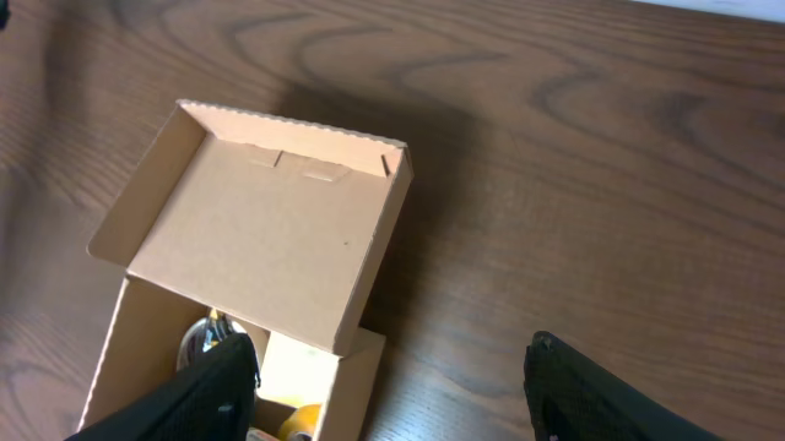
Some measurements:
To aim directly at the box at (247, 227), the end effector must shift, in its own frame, down.
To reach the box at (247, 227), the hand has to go left.
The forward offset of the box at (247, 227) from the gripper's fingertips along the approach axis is 18.9 cm.
